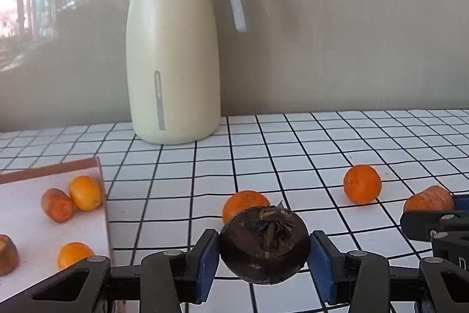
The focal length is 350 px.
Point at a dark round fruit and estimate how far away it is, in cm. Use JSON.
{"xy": [264, 245], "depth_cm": 13.5}
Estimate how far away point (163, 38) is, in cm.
40.6
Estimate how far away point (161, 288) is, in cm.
8.0
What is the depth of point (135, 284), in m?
0.090
